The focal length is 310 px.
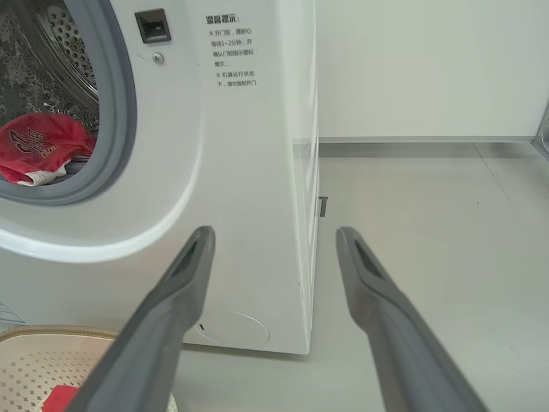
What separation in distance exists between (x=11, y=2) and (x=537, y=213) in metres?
1.069

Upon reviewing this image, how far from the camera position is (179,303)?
7.5cm

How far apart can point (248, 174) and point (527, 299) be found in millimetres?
536

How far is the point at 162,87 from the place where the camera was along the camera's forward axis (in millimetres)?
234

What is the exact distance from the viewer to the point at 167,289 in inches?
3.03

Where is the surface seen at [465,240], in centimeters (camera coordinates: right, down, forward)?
(37.7, 6.8, 62.3)

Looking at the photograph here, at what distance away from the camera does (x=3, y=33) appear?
1.514 feet

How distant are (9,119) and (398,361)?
1.735 ft

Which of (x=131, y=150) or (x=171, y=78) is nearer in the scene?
(x=171, y=78)

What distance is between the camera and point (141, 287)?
380 mm

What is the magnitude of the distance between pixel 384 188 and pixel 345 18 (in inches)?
15.46

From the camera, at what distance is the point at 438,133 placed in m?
0.812

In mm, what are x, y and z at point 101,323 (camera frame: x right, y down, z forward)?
(-260, 176, 455)

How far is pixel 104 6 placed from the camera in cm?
20.2

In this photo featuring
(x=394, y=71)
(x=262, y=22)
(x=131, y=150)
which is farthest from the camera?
(x=394, y=71)

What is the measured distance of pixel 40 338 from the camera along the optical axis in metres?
0.384

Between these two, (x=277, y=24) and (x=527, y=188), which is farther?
(x=527, y=188)

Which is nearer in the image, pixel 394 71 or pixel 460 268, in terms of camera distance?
pixel 460 268

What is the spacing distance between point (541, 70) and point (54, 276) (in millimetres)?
993

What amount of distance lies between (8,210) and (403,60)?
2.555 feet

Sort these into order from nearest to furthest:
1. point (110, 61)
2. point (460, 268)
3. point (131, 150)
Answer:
1. point (110, 61)
2. point (131, 150)
3. point (460, 268)

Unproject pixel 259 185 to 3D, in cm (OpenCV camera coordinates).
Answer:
(-1.3, -1.8, 25.9)

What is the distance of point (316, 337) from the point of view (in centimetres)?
48.6
